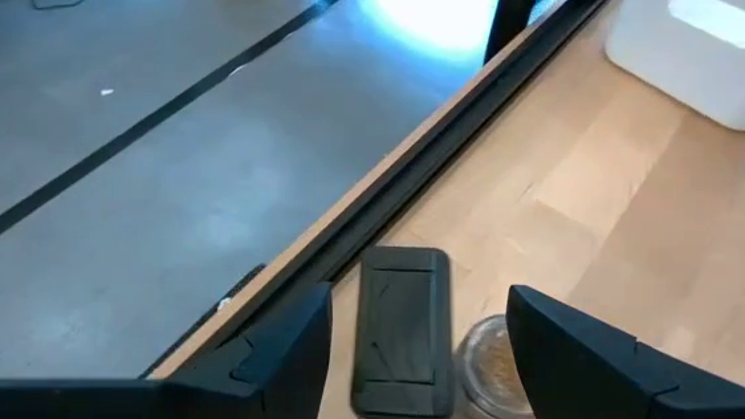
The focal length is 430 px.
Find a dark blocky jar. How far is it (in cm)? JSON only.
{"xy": [402, 334], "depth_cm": 13.5}
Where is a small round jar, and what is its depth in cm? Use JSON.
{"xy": [492, 377], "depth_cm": 15.9}
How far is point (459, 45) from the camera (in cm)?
175.1
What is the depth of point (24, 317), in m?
1.160
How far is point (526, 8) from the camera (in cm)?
36.0
